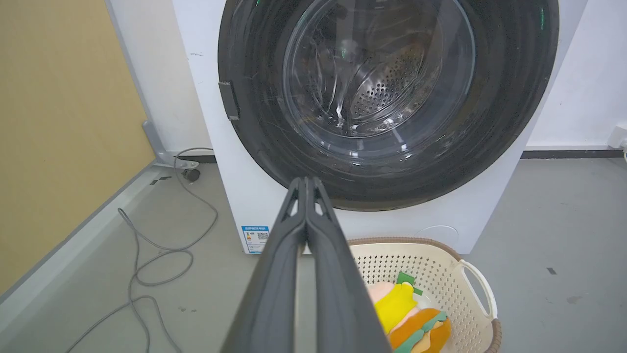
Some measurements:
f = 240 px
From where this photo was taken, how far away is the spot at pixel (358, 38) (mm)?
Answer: Around 396 millimetres.
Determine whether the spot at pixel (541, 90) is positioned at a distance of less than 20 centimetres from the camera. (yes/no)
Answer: No
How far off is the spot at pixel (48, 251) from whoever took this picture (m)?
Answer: Around 0.643 metres.
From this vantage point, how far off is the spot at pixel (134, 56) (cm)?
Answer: The spot at pixel (134, 56) sits about 90.3 centimetres away.
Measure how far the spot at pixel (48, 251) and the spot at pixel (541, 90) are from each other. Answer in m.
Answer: Approximately 1.178 metres.
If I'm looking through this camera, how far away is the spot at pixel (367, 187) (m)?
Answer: 0.470 metres, roughly.
